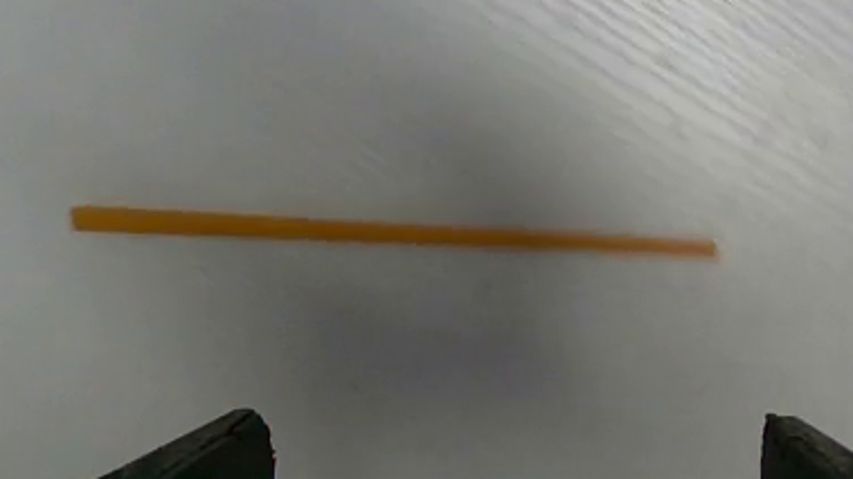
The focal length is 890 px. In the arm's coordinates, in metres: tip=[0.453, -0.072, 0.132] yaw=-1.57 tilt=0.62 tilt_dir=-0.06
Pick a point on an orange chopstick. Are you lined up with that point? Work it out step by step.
Orange chopstick: pixel (93, 219)
Going straight down, the gripper lands at: (513, 282)
Error right in the picture ≈ -0.125 m
Error up in the picture ≈ 0.020 m
Picture right, in the arm's axes = (cos(yaw), sin(yaw)) = (cos(-1.57), sin(-1.57)) = (0.001, -1.000)
Picture up, in the arm's axes = (-sin(yaw), cos(yaw)) = (1.000, 0.001)
Move = error right × picture right + error up × picture up = -0.125 × (0.001, -1.000) + 0.020 × (1.000, 0.001) = (0.020, 0.125) m
New position = tip + move = (0.453, -0.072) + (0.020, 0.125) = (0.473, 0.053) m
Distance to move = √(0.020² + 0.125²) = 0.127 m
Lined up (within 0.02 m)? 0.127 ≥ 0.02, so no
